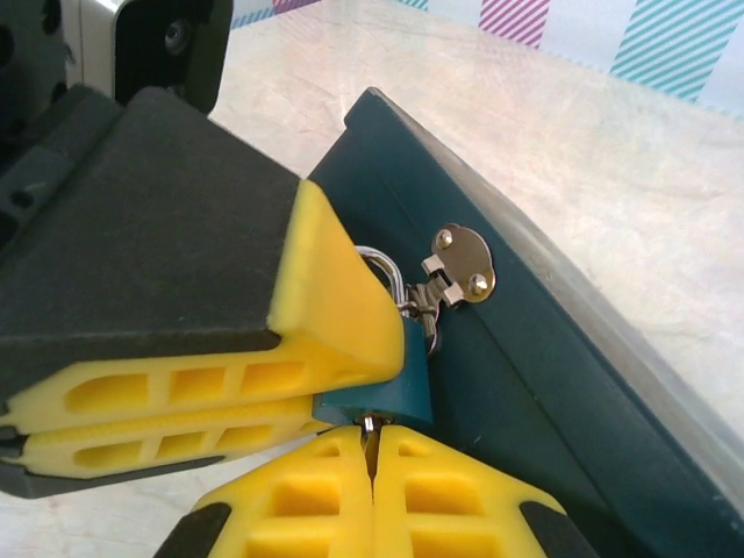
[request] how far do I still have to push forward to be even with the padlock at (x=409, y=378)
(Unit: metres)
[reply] Approx. 0.005 m.
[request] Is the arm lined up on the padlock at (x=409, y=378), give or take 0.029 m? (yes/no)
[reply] Yes.
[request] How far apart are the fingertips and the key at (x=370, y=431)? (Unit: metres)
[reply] Approx. 0.010 m.
